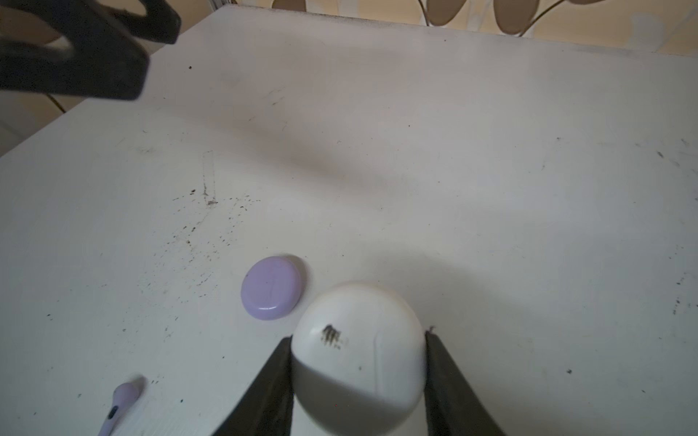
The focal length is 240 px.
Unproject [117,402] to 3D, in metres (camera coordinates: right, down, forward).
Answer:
(-0.168, 0.124, 0.171)

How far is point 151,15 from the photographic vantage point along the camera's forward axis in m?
0.133

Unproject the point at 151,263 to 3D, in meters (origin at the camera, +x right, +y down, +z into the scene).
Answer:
(-0.201, 0.047, 0.239)

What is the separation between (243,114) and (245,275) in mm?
231

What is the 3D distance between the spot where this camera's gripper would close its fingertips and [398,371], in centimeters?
2.0

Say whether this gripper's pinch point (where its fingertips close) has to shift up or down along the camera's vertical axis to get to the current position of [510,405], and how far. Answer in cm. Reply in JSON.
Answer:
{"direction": "down", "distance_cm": 7.3}

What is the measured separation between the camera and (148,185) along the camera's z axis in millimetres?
292

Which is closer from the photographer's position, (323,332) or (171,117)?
(323,332)

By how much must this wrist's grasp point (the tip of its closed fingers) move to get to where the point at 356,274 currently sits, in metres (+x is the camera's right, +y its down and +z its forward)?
(0.001, 0.003, 0.125)

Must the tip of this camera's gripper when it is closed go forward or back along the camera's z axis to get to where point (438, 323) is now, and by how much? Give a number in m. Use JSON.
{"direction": "forward", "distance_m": 0.100}

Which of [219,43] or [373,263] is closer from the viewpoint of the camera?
[373,263]

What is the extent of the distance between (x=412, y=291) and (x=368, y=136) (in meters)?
0.185

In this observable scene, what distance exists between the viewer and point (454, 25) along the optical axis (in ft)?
1.513

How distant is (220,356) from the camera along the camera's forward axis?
7.58 inches

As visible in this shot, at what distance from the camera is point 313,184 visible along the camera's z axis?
27.6 cm

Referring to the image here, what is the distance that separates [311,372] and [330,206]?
186 millimetres

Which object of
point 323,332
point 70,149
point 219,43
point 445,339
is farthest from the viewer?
point 219,43

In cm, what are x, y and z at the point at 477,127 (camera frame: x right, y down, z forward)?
(14.9, -9.8, 30.5)

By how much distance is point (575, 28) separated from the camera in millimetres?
400

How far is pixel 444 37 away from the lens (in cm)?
42.6

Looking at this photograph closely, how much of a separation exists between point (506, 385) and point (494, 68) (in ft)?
1.265

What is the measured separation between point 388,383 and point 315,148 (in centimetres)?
26.6

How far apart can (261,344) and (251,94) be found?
1.093 ft

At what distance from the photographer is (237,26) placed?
1.658 ft

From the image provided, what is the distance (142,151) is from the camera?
1.060 feet

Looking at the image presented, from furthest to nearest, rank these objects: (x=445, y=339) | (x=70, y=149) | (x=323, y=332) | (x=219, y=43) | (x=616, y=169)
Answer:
(x=219, y=43), (x=70, y=149), (x=616, y=169), (x=445, y=339), (x=323, y=332)

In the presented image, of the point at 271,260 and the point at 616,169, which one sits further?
the point at 616,169
